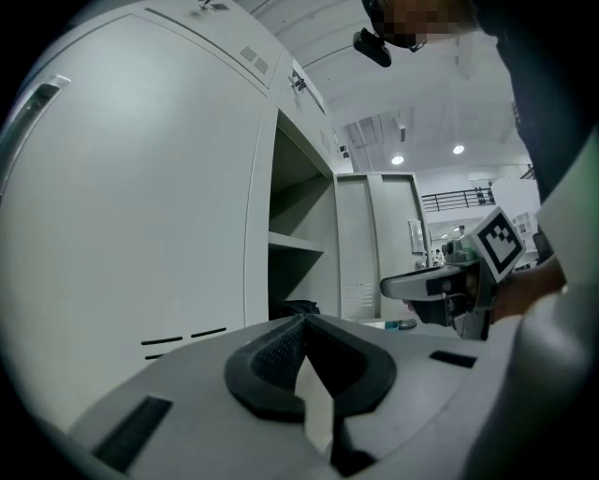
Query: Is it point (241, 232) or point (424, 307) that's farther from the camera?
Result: Point (424, 307).
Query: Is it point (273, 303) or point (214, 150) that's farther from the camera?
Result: Point (273, 303).
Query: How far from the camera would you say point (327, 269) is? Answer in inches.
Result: 15.2 in.
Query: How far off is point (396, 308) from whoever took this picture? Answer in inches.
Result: 11.9 in.
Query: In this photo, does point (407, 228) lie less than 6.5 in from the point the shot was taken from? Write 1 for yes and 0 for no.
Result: 0
